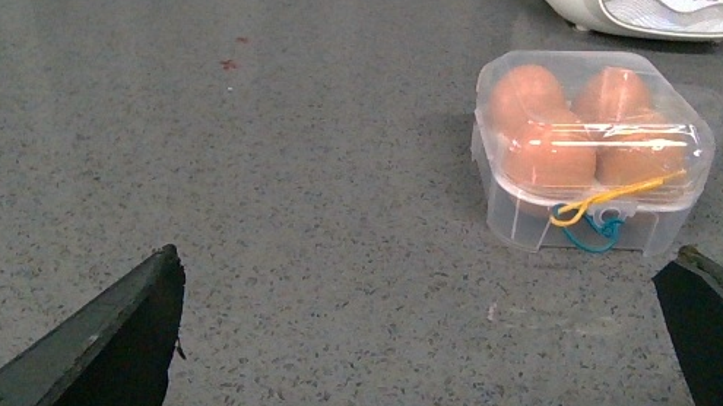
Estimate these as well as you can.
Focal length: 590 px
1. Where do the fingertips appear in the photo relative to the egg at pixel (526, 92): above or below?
below
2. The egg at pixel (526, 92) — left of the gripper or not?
no
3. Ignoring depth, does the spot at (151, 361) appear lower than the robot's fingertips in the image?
yes
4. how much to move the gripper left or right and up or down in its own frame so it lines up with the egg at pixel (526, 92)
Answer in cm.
right 7.1cm, down 5.4cm
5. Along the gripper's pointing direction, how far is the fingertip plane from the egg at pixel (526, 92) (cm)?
roughly 18.9cm
